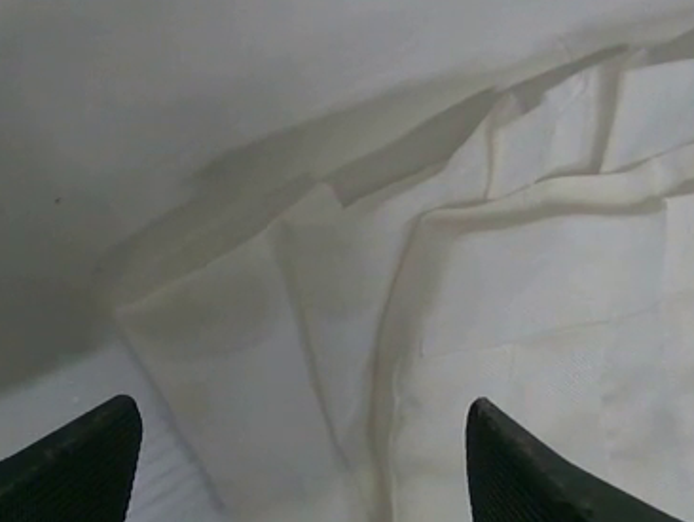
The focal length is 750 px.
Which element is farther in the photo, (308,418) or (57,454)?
(308,418)

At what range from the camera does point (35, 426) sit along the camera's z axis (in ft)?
0.52

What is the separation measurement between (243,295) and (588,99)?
118 millimetres

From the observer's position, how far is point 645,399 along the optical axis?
0.857ft

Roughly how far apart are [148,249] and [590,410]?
161mm

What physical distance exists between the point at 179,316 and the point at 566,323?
4.93 inches

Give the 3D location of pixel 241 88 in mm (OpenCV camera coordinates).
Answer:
(-24, -38, 171)

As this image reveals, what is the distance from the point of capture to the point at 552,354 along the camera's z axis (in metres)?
0.23

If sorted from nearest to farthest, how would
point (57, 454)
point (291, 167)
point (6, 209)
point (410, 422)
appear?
point (57, 454), point (6, 209), point (291, 167), point (410, 422)

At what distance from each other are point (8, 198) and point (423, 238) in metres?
0.10

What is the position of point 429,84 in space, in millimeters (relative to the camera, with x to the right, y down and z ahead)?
(21, -45, 195)

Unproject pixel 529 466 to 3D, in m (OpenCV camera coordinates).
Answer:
(0.026, 0.029, 0.105)

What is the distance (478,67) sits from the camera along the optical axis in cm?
20.2

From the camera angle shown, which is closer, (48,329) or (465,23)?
(48,329)

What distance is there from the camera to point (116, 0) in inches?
6.07

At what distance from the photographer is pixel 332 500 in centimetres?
20.4

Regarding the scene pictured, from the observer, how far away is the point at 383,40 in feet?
0.61

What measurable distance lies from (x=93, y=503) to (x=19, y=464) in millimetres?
18

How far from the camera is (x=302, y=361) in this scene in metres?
0.19

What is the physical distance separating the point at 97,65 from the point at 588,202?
148 millimetres

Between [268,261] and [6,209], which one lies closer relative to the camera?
[6,209]

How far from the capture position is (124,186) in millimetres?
161

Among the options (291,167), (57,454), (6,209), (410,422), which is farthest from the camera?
(410,422)
